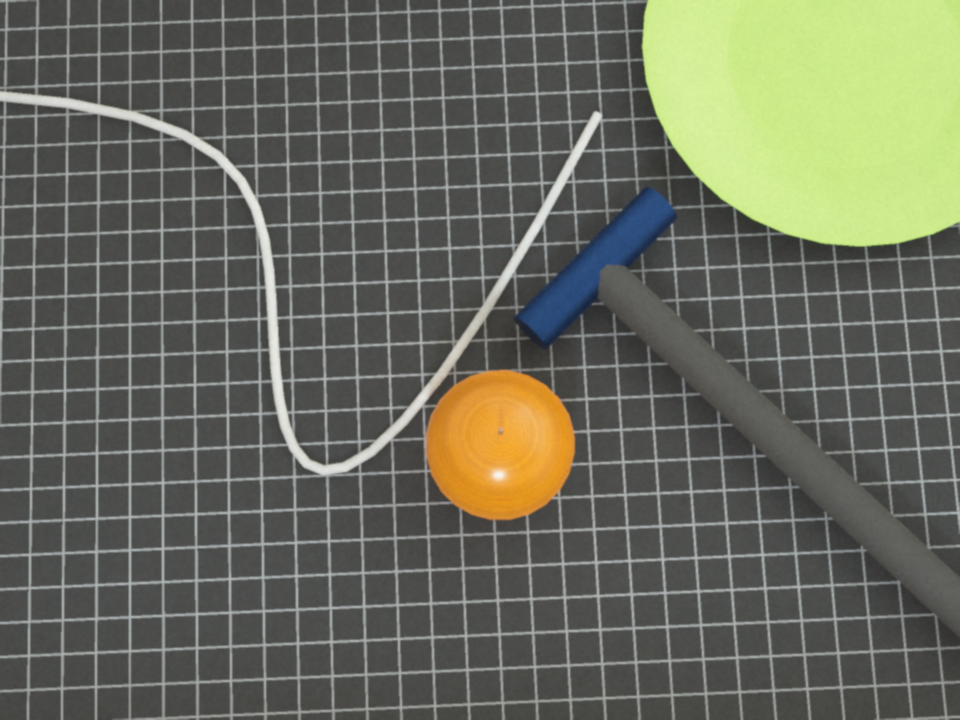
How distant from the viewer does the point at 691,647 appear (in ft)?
3.103

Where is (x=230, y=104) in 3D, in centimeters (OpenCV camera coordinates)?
(-15.1, -15.5, 101.8)

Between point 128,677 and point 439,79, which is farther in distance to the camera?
point 439,79

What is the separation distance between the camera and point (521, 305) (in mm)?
989

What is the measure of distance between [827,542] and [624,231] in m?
0.212

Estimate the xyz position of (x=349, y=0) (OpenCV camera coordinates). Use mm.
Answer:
(-80, -221, 1032)

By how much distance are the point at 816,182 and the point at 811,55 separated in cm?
8.2

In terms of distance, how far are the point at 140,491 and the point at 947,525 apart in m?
0.463

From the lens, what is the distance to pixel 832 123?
39.71 inches

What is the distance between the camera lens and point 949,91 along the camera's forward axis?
1013 millimetres

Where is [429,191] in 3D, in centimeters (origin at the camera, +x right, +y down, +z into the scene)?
(-3.0, -10.1, 100.5)

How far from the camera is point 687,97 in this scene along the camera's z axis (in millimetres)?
1003

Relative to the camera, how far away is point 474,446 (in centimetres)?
89.6

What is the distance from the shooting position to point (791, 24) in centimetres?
102.3

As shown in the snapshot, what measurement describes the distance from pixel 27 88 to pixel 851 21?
50.2 cm

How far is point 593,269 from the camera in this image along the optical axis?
3.171 feet

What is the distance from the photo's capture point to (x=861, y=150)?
1.005 meters

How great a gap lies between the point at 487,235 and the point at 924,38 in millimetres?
292

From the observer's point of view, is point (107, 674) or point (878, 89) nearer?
point (107, 674)

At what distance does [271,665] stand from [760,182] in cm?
39.8
